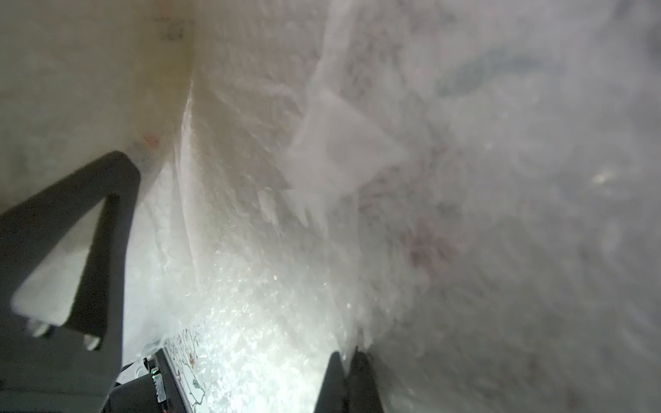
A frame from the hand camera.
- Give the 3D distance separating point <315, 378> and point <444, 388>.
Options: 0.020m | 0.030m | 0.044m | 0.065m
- 0.065m
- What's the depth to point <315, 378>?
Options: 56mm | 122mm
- 122mm
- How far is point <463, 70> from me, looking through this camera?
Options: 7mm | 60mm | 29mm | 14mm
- 60mm
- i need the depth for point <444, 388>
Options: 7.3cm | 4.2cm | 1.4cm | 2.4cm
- 7.3cm
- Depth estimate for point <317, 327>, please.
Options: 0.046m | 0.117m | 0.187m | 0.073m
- 0.117m
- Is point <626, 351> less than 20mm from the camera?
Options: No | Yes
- No
